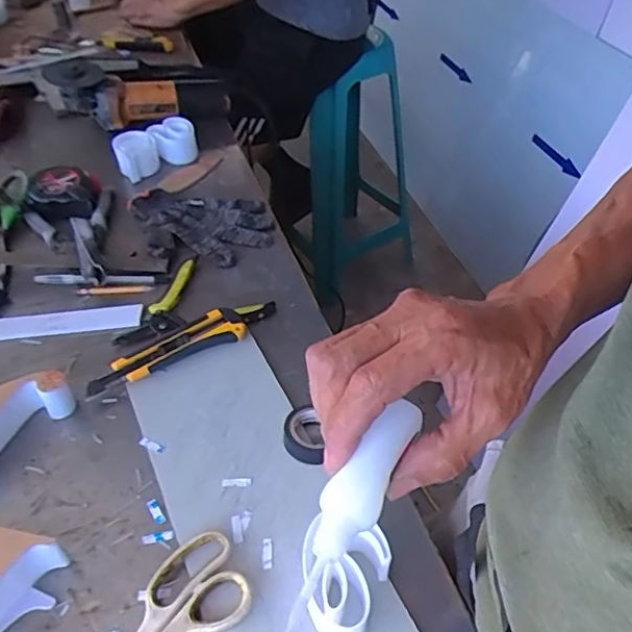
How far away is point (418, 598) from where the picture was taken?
522 mm

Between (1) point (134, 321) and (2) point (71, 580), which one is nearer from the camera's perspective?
(2) point (71, 580)

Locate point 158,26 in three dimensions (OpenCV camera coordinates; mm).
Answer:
(-307, -576, 1219)

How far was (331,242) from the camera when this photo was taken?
181.3 cm

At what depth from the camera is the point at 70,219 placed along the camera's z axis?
0.78m

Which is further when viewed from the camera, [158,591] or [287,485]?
[287,485]

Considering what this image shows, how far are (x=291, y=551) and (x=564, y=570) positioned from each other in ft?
0.91

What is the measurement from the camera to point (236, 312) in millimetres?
675

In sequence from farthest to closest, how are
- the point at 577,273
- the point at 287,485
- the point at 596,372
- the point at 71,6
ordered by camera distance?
1. the point at 71,6
2. the point at 287,485
3. the point at 577,273
4. the point at 596,372

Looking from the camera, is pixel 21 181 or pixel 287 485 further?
pixel 21 181

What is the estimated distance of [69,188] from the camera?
812 mm

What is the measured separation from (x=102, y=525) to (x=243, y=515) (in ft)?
0.39

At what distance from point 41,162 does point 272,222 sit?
409 millimetres

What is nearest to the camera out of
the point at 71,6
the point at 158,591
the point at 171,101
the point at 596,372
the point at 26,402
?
the point at 596,372

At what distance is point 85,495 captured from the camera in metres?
0.53

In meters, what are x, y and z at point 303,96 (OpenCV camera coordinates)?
(-0.023, -0.500, 1.355)

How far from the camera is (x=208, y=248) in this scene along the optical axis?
77.3 cm

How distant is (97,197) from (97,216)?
31 millimetres

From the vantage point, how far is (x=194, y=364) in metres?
0.63

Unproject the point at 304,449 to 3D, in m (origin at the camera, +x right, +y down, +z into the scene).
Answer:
(-0.009, 0.122, 0.534)

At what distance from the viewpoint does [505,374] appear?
0.913 feet

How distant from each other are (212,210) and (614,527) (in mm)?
694

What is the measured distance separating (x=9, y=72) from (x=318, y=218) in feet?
2.88
